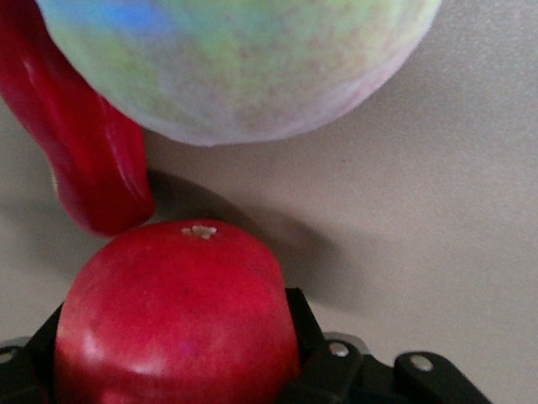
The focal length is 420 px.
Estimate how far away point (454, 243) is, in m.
0.132
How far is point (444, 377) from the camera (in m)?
0.096
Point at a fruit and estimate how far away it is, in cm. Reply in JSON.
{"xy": [176, 321], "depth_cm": 10.1}
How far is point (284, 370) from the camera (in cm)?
10.5
